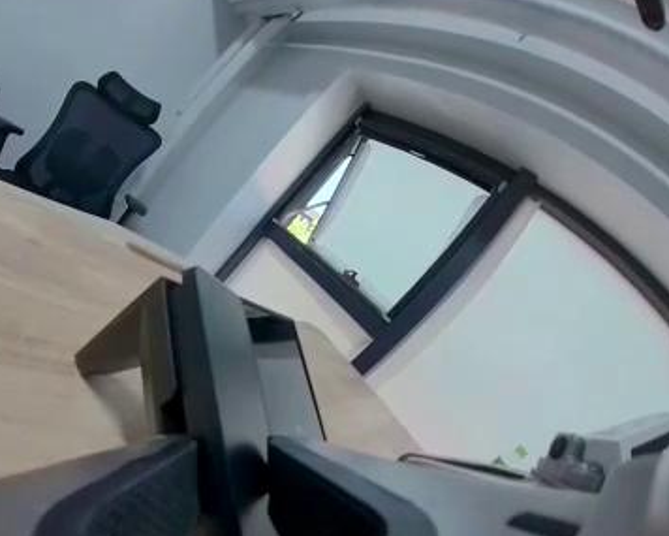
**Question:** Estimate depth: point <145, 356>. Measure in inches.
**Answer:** 3.5in.

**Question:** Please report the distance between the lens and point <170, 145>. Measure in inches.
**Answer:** 55.7in.

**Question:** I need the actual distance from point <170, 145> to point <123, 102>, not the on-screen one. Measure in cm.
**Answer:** 42.7cm.

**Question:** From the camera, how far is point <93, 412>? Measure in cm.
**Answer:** 10.0cm.

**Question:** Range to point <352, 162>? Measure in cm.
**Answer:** 161.9cm.

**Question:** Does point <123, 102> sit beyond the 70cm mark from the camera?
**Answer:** Yes.

